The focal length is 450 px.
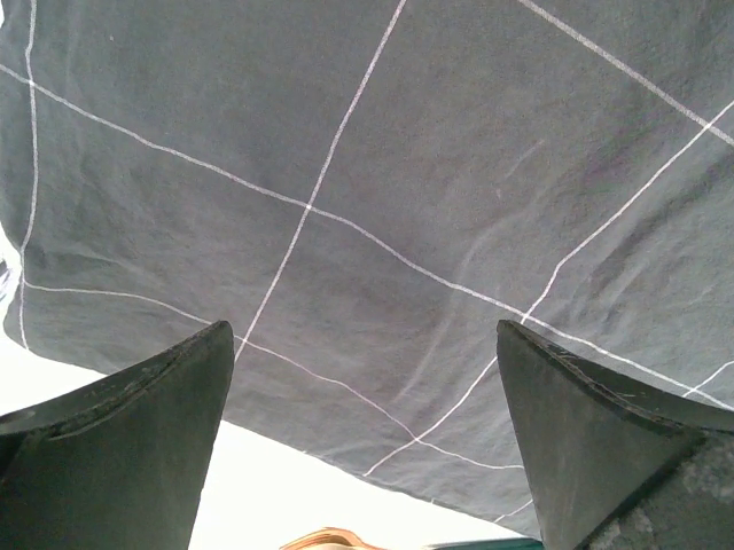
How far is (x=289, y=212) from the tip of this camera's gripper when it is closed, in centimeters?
5.4

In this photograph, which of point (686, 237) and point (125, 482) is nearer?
point (125, 482)

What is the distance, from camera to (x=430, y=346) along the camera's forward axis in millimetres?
199

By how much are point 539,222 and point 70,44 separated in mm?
166

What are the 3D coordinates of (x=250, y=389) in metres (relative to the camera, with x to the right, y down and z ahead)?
(-0.064, 0.060, 0.236)

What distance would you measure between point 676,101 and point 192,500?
0.580ft

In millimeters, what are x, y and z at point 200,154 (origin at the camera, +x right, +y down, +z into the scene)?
(-60, -43, 157)

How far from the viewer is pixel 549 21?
123 millimetres

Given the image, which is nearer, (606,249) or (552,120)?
(552,120)

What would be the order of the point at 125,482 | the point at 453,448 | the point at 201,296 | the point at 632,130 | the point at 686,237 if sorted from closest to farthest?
the point at 125,482 → the point at 632,130 → the point at 686,237 → the point at 201,296 → the point at 453,448

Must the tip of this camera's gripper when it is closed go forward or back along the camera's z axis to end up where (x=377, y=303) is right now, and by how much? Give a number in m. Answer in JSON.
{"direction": "forward", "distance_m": 0.040}

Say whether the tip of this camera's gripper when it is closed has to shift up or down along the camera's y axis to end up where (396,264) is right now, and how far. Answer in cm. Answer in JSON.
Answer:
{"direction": "up", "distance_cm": 2.3}

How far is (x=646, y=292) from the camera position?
0.174 meters

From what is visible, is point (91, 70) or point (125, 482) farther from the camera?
point (91, 70)

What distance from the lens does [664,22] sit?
120 millimetres

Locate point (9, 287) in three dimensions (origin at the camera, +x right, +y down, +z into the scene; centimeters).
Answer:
(-16.5, 0.5, 20.2)

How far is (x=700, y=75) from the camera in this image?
12.7 cm

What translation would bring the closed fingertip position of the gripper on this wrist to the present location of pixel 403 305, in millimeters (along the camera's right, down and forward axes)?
(16, -6, 39)

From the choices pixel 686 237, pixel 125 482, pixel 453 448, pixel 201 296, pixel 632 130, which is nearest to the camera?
pixel 125 482

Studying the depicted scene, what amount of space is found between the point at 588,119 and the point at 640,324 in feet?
0.308

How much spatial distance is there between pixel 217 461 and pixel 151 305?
5.32 inches

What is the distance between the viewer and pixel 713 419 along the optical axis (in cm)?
6.7

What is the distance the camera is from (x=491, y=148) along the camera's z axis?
14.6cm

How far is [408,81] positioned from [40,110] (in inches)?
5.05

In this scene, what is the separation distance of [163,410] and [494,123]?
0.406ft

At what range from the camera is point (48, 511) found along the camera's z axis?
65 millimetres

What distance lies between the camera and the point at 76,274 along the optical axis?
198mm
